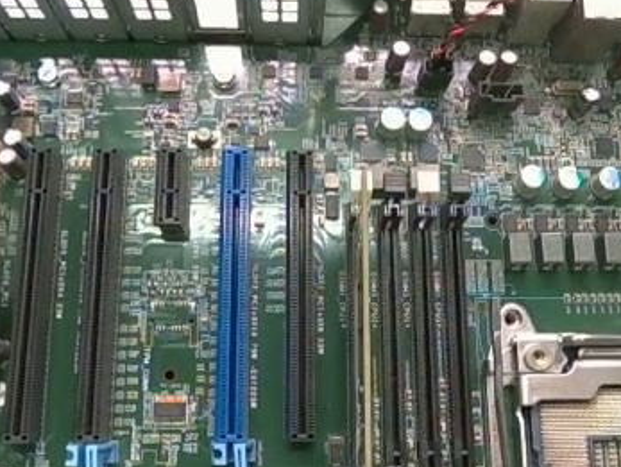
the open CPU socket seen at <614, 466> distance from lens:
209 mm
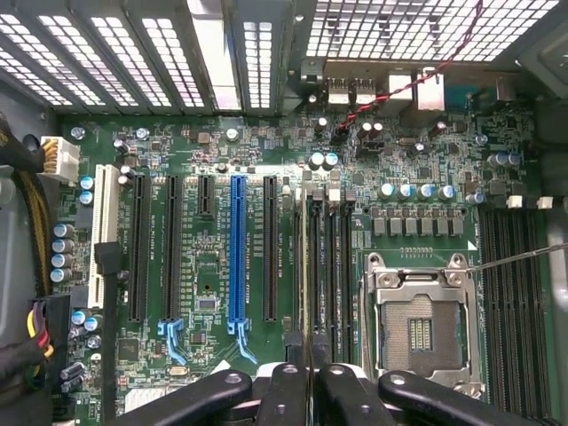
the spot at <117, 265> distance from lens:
201 mm
